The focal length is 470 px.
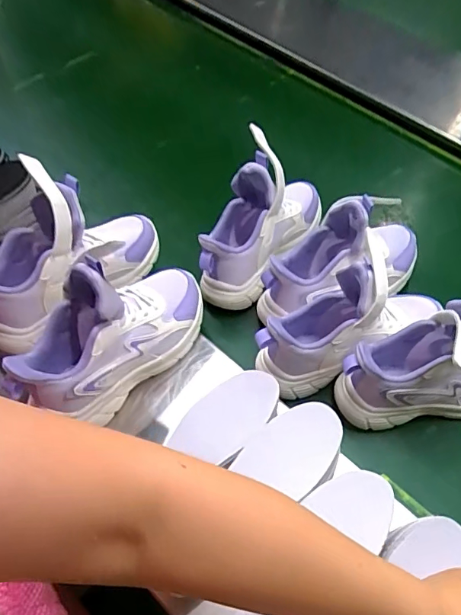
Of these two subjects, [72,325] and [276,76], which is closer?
[72,325]

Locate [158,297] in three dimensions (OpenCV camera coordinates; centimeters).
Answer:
(-8.2, -0.3, 58.7)

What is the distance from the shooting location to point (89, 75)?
1.146 meters

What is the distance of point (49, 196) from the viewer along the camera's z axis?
0.565 meters

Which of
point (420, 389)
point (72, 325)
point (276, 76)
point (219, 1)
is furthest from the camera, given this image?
point (219, 1)

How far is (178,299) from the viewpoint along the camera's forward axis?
0.593 metres

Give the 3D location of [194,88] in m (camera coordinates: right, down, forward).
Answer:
(-0.056, -0.392, 1.029)

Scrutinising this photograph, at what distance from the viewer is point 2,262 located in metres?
0.596

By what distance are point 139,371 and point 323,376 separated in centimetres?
21.6

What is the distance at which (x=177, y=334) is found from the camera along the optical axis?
0.583 meters

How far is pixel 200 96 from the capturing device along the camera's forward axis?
1023mm

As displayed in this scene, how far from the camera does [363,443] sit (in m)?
0.525

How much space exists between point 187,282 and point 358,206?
0.222 meters

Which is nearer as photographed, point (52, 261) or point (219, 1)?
point (52, 261)

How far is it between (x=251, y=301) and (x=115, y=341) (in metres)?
0.211

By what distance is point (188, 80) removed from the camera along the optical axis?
1.053 metres

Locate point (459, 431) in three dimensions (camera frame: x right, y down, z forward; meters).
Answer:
(0.277, 0.150, 0.520)

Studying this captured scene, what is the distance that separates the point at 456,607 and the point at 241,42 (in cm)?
115.5

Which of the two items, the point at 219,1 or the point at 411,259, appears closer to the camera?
the point at 411,259

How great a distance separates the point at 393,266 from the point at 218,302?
244 millimetres

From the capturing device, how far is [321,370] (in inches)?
21.64

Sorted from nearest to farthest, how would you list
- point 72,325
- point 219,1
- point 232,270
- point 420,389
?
point 420,389, point 72,325, point 232,270, point 219,1

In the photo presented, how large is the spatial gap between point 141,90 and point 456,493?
3.254 feet
